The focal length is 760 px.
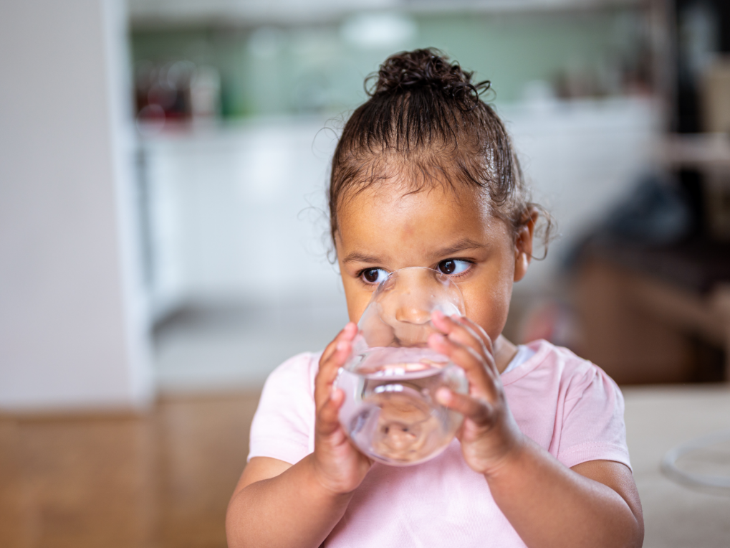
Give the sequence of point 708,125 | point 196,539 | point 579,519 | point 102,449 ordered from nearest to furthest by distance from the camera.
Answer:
point 579,519
point 196,539
point 102,449
point 708,125

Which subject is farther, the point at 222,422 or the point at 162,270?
the point at 162,270

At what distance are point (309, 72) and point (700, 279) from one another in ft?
10.1

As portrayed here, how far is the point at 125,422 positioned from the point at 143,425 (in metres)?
0.08

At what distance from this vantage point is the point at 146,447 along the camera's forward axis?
2155mm

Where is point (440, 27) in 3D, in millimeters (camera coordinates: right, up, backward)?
(437, 1430, -4408)

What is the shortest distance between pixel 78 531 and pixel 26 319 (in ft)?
3.13

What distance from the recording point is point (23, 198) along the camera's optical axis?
91.8 inches

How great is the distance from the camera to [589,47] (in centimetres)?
433

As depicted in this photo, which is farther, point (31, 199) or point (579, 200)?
point (579, 200)

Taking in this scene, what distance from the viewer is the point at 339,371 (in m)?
0.52

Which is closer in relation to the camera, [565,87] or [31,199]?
[31,199]

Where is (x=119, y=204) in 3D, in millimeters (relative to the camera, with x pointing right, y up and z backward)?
(-757, 214, -2360)

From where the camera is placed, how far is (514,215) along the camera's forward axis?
2.28ft

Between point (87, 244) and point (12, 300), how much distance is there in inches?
11.5

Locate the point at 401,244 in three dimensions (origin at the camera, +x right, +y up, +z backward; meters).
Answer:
(0.03, 0.02, -0.61)

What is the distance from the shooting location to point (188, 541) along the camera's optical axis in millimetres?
1573

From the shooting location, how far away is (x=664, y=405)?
1.10 metres

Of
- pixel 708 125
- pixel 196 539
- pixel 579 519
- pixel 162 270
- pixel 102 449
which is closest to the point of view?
pixel 579 519

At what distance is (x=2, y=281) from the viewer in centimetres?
237

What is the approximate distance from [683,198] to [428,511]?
2.74 meters

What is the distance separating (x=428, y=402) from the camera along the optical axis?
0.50m

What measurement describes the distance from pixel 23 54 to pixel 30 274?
662 mm
